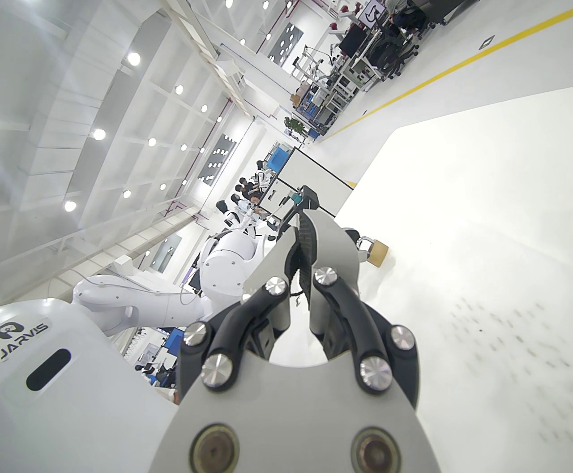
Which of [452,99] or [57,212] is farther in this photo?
[57,212]

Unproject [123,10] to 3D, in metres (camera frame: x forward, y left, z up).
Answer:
(2.483, 2.167, 2.868)

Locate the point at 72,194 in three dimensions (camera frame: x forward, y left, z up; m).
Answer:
(3.425, 3.698, 0.543)

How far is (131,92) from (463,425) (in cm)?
490.8

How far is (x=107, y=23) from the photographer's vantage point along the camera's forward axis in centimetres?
242.5

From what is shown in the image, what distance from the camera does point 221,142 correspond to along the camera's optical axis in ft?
20.021

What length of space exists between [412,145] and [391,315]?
0.420 m

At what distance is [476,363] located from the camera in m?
0.187

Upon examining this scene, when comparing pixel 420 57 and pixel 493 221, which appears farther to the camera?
pixel 420 57

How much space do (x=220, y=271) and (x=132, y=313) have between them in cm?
32.2

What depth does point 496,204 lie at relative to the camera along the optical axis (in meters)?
0.253

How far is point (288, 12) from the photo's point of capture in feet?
17.879

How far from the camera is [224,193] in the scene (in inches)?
240.16

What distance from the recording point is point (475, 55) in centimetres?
172.7

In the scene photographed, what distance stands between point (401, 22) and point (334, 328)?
16.524ft

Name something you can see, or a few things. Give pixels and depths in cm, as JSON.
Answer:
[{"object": "padlock", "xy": [377, 251], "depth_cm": 39.9}]

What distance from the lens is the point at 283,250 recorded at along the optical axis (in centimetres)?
11.1

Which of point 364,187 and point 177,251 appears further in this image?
point 177,251
